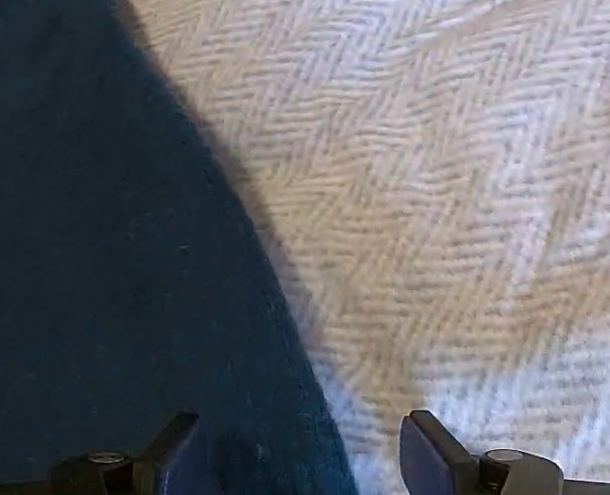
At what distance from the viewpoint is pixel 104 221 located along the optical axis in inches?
8.60

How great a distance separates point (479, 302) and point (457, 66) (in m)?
0.08

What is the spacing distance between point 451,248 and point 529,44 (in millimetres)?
70

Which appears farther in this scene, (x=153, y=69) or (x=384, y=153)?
(x=153, y=69)

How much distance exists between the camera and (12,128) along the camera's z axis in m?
0.26

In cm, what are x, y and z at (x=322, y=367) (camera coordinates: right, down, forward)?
(0.5, 3.3, 18.0)

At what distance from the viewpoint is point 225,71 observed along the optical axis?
23.2 cm

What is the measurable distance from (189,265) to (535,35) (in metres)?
0.13

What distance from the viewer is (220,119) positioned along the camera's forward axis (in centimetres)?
22.5

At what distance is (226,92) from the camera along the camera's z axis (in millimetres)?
228

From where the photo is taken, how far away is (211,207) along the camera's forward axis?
0.20 meters

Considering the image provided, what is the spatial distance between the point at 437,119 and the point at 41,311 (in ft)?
0.47

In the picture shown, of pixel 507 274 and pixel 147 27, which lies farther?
pixel 147 27

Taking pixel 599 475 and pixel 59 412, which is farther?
pixel 59 412

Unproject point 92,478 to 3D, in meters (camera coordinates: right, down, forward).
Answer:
(-0.031, 0.033, 0.089)

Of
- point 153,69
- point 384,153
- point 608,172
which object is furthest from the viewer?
point 153,69

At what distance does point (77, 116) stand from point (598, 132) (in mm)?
185

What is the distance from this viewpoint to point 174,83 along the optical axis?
0.786 feet

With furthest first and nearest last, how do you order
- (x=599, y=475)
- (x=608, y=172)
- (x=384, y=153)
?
(x=384, y=153) → (x=608, y=172) → (x=599, y=475)

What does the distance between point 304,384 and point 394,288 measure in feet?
0.12

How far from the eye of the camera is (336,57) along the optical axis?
0.713 ft

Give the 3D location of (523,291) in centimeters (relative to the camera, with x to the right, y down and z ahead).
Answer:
(5.6, 1.1, 16.6)

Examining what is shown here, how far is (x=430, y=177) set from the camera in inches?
7.46
